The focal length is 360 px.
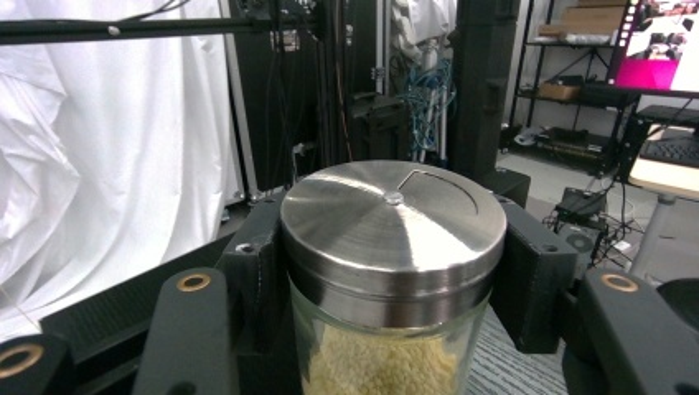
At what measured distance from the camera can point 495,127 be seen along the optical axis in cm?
225.9

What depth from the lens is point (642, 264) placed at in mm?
1267

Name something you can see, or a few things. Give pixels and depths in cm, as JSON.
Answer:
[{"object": "brushed steel lid", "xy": [393, 218], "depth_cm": 8.0}]

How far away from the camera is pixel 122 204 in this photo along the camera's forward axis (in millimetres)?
1496

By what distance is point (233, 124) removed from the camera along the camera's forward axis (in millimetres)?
1779

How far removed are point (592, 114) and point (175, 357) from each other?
10.263ft

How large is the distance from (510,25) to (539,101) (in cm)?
105.0

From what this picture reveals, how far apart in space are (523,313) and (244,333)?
0.06 metres

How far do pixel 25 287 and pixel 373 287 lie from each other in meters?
1.79

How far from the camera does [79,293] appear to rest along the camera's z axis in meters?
1.44

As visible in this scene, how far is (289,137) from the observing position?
1982 mm

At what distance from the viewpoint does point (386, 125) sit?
1924mm

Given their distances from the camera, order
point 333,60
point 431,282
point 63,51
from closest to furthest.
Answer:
1. point 431,282
2. point 333,60
3. point 63,51

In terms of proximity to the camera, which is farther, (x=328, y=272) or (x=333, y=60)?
(x=333, y=60)

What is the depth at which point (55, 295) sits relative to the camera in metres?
1.41

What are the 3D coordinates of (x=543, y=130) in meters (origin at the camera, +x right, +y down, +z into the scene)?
(1.507, -0.509, 2.771)

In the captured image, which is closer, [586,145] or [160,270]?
[160,270]

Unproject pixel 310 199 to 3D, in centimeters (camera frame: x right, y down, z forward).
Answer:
(-0.9, 0.1, 8.7)
